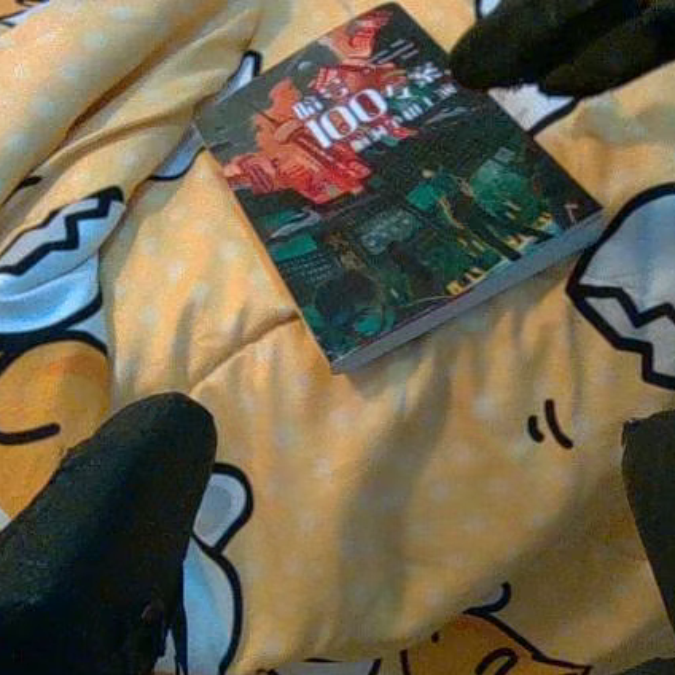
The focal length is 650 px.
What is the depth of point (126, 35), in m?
0.375
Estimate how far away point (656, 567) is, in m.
0.090
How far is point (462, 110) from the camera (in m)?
0.339
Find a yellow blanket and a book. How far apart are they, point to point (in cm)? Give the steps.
Yellow blanket: at (416, 550), depth ≈ 35.4 cm
Book: at (398, 199), depth ≈ 32.6 cm
Gap across the image ≈ 18.3 cm
Depth gap = 35.4 − 32.6 = 2.8 cm
Straight-line distance = √(gap across the image² + depth gap²) = √(18.3² + 2.8²) = 18.5 cm
